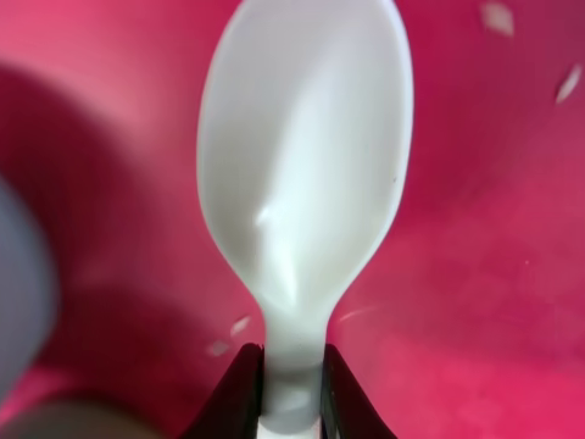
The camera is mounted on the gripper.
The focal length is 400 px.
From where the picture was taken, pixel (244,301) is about 0.130 metres away.
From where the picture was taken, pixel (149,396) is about 0.157 metres away.
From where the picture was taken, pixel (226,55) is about 0.087 metres away.
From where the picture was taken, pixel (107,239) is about 0.130 metres away.
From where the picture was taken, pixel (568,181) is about 0.097 metres away.
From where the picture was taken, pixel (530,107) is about 0.092 metres away.
